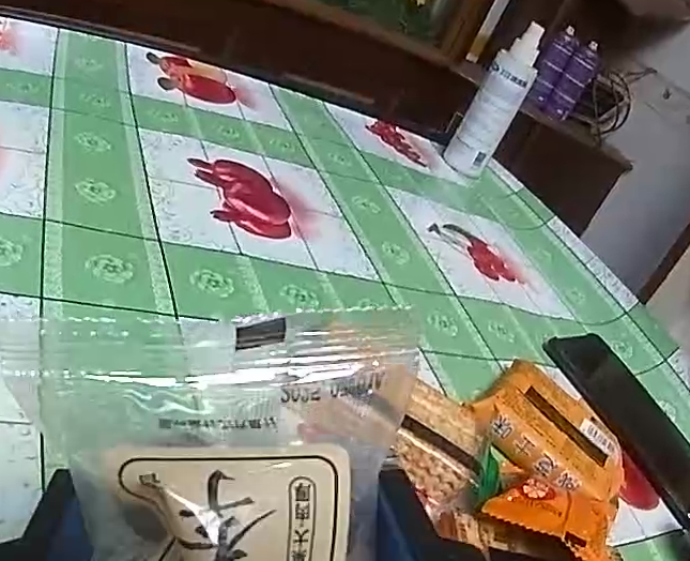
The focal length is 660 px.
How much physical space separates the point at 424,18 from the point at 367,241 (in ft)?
3.788

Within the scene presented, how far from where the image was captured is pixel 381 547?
0.344ft

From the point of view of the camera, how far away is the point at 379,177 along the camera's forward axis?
0.543 metres

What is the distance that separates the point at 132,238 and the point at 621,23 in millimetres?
1708

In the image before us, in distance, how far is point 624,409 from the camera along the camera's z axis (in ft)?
1.363

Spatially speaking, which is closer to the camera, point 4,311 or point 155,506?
point 155,506

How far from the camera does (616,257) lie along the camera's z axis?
67.73 inches

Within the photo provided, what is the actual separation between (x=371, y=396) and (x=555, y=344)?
0.348 metres

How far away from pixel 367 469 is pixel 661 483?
33.8cm

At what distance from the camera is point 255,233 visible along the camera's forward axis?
38.1 centimetres

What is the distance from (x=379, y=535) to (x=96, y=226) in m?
0.255

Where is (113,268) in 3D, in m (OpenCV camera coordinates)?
(-0.108, -0.006, 0.295)

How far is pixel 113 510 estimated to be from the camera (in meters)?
0.098

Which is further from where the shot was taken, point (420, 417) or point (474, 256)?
point (474, 256)

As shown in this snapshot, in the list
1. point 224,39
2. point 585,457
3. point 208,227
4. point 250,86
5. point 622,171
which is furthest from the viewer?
point 622,171

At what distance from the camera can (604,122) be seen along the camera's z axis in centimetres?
168.5

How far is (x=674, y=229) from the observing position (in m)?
1.572

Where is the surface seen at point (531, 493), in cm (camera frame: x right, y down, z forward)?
(7.6, 8.2, 24.5)

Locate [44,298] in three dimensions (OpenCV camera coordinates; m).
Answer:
(-0.125, 0.007, 0.255)

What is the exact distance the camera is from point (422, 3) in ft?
4.613

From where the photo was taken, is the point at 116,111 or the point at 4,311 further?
the point at 116,111

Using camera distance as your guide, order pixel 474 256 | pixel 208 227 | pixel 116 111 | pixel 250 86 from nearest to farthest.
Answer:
pixel 208 227 → pixel 116 111 → pixel 474 256 → pixel 250 86

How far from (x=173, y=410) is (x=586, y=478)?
0.857 feet
